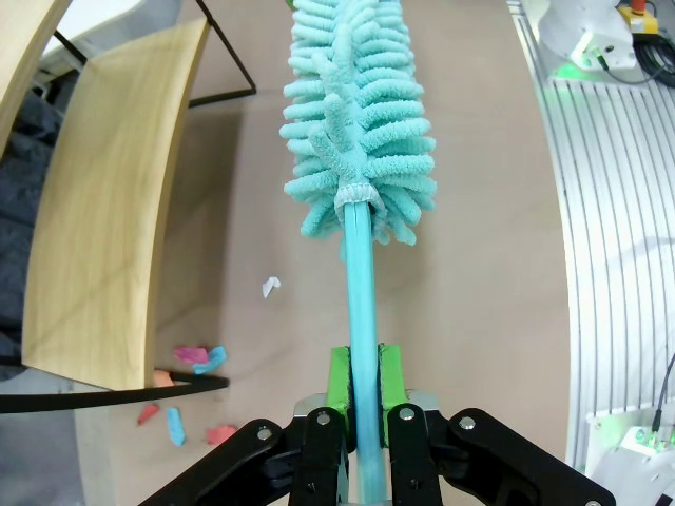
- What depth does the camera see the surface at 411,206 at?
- 148 mm
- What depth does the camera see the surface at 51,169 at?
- 358 mm
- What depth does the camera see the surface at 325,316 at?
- 425 mm
